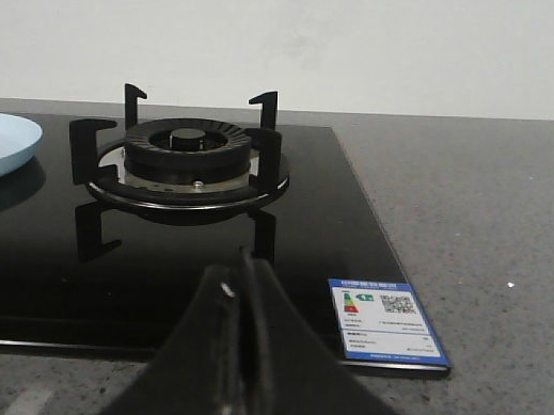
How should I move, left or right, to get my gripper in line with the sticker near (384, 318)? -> right
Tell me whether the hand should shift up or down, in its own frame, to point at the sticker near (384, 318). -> down
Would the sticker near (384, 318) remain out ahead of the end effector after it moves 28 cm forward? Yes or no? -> no
